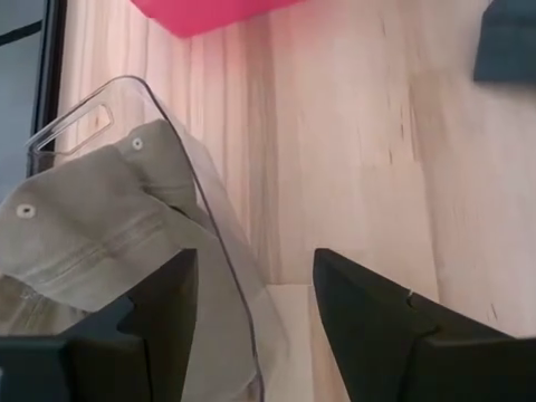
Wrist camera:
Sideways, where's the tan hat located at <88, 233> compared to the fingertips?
8.6cm left.
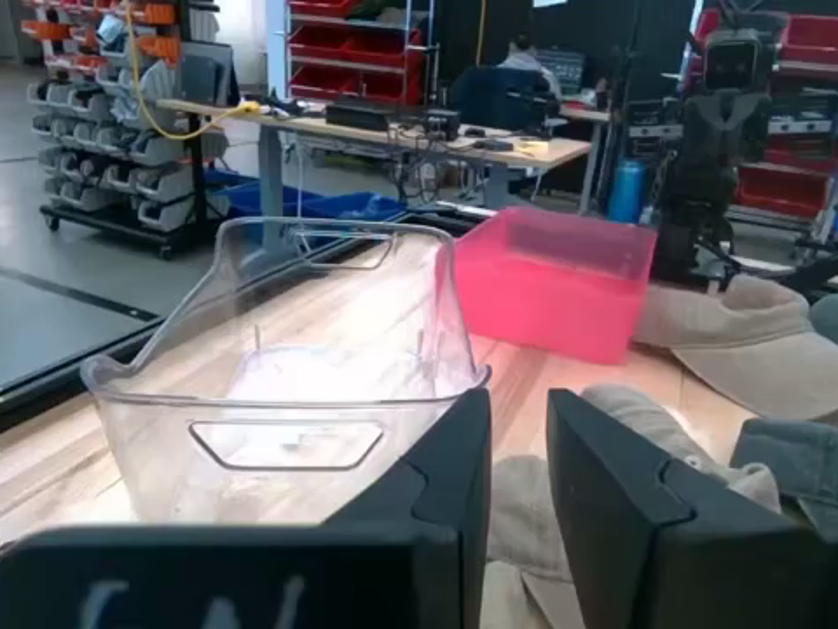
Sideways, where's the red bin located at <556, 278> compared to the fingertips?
6.3cm right.
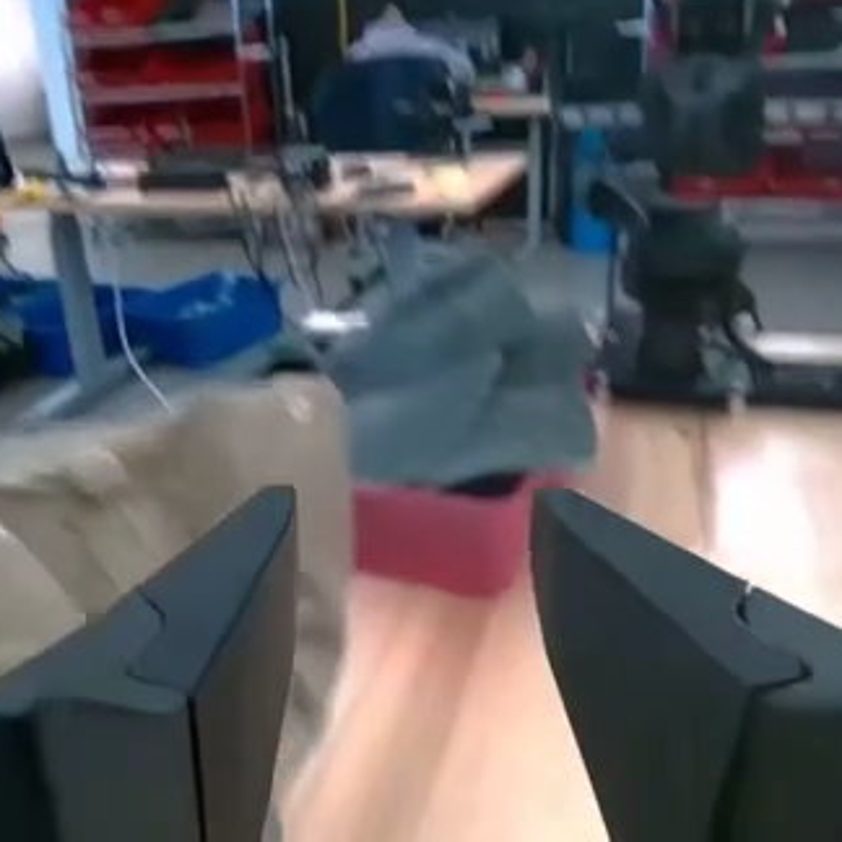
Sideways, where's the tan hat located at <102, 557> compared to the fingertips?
8.8cm left.
